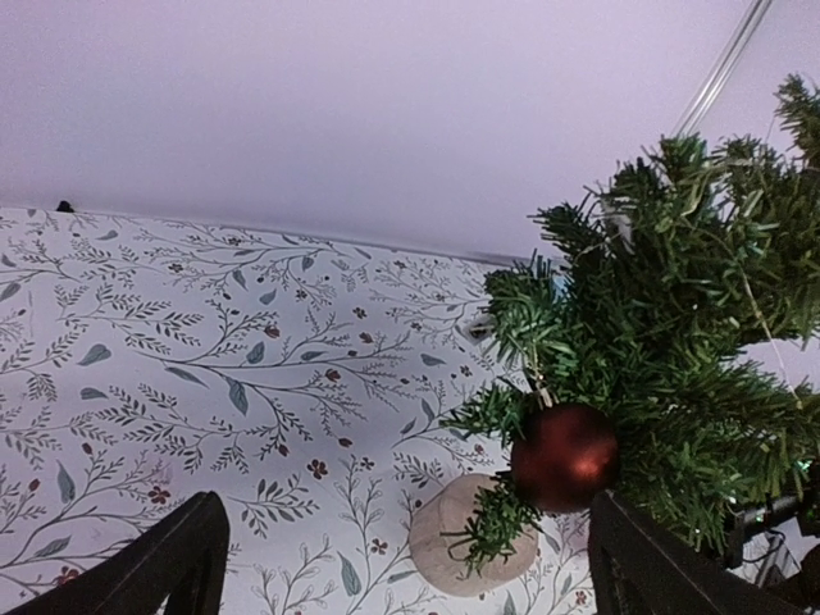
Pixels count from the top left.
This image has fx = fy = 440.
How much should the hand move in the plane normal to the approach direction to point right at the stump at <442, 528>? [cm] The gripper should go 2.5cm right and 18.1cm down.
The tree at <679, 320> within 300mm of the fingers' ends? yes
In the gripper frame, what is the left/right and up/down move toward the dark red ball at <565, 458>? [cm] Shift 6.0cm right and 3.2cm down.
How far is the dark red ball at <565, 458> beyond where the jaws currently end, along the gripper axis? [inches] 1.9in in the pointing direction.
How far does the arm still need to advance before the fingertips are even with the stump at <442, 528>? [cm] The stump at <442, 528>: 12.4cm.
